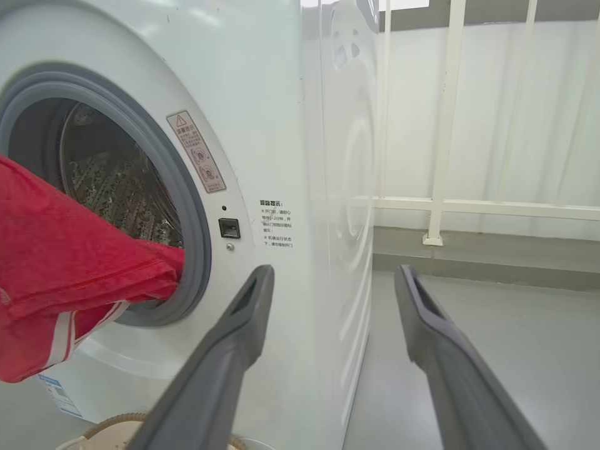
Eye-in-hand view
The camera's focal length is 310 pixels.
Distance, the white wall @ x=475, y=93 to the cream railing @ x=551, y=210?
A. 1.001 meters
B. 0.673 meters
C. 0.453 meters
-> C
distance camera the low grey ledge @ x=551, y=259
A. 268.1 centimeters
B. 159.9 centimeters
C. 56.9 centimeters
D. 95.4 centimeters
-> D
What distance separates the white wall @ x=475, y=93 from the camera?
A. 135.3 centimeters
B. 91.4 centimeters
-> B
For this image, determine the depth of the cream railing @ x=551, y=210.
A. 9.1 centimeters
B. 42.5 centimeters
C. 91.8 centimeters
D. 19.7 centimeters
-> C
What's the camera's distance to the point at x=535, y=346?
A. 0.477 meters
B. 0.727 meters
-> B
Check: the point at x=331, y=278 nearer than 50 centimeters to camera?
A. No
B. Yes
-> B
